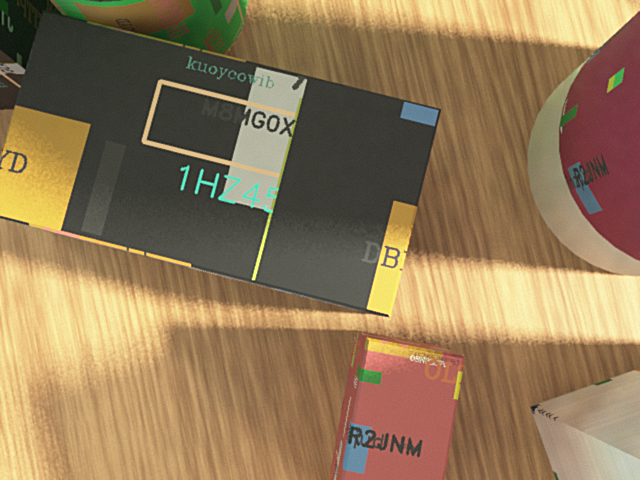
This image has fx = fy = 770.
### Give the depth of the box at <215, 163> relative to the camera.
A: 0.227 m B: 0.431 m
A

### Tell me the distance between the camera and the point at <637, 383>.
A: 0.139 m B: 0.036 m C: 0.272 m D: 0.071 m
C

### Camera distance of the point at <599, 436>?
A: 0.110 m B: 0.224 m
B

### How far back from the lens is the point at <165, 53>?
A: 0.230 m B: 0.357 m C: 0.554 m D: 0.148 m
A

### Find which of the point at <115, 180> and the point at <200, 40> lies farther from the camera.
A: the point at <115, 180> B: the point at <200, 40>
B

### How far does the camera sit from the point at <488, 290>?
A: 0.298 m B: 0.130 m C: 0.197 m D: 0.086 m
A

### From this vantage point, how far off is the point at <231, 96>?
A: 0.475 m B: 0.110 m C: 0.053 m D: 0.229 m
D

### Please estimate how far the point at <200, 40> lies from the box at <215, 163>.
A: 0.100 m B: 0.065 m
B

